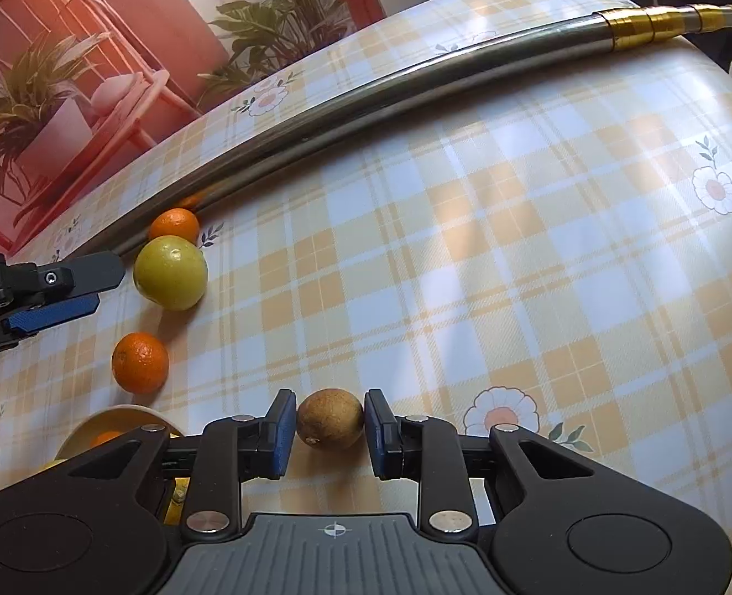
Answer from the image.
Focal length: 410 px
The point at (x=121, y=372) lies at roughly 8 inches from the camera.
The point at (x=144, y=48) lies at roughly 21 inches from the camera.
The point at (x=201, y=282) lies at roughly 9 inches from the camera.
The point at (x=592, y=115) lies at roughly 8 inches from the camera.
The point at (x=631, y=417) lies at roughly 5 inches from the camera.
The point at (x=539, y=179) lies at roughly 8 inches from the camera.
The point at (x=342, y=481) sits 7 inches from the camera.
